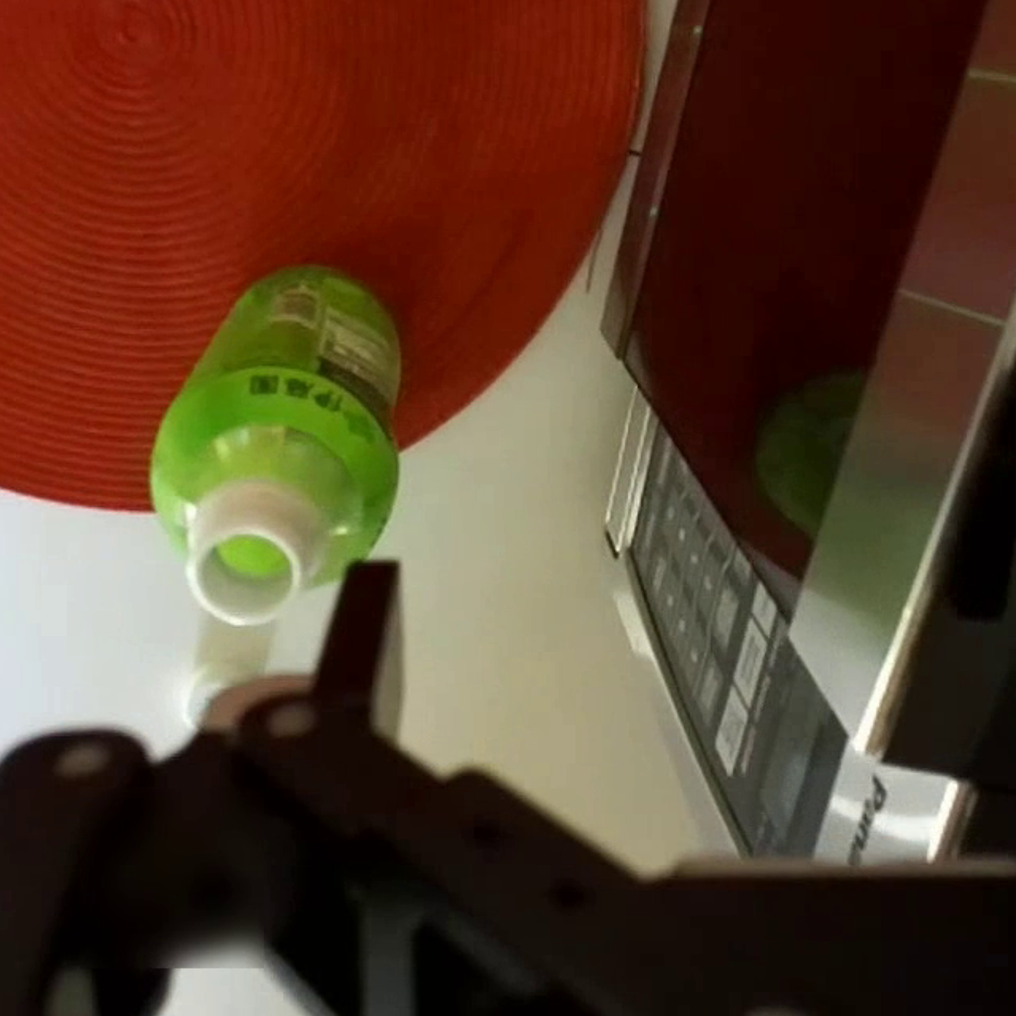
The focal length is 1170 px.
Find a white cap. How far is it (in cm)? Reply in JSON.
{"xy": [255, 508], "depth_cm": 26.6}
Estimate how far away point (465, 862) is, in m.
0.088
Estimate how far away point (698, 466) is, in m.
0.338
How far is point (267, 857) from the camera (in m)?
0.113
